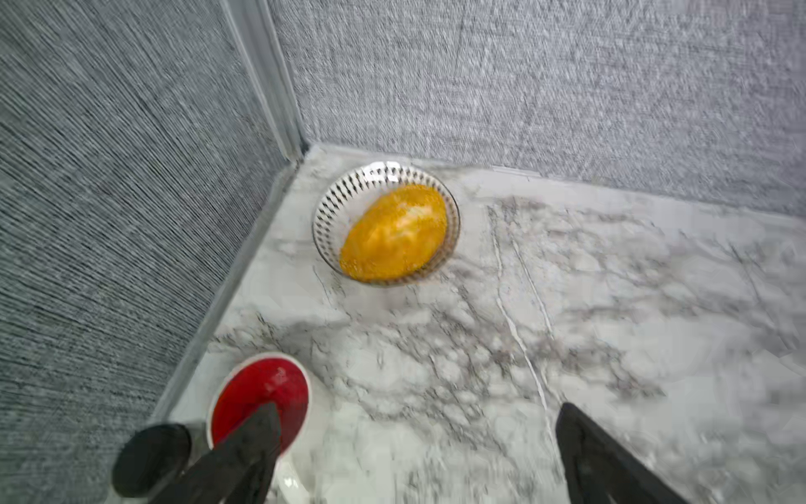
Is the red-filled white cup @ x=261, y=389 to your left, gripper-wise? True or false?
True.
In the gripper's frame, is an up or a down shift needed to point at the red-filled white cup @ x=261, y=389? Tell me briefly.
It's down in the gripper's frame.
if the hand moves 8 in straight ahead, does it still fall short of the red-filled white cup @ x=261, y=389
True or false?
False.
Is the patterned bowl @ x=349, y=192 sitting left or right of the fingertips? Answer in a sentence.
From the hand's current position, the patterned bowl @ x=349, y=192 is to the left.
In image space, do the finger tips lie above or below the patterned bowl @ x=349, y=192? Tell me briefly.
In the shot, the finger tips are below the patterned bowl @ x=349, y=192.
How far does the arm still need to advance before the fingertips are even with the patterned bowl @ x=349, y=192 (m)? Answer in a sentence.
The approach-axis offset between the TCP and the patterned bowl @ x=349, y=192 is 0.368 m.
